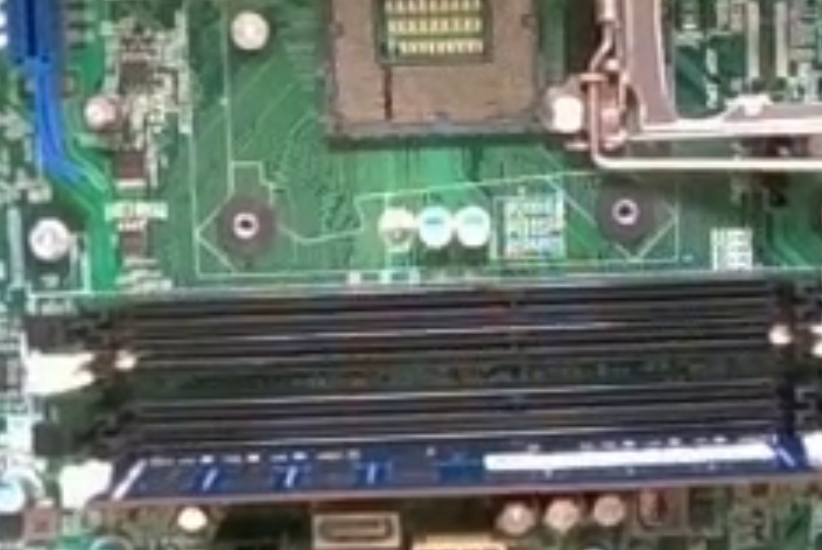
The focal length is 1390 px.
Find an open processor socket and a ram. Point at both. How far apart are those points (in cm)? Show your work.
Open processor socket: pixel (449, 29), depth ≈ 27.1 cm
Ram: pixel (463, 471), depth ≈ 25.7 cm
Offset in the image plane ≈ 8.4 cm
Depth offset = 27.1 - 25.7 = 1.4 cm
Total distance = √(offset in the image plane² + depth offset²) = √(8.4² + 1.4²) = 8.5 cm
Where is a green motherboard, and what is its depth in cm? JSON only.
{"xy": [183, 183], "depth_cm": 27.4}
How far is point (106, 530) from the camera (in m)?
0.280
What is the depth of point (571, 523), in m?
0.274
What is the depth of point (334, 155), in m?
0.274
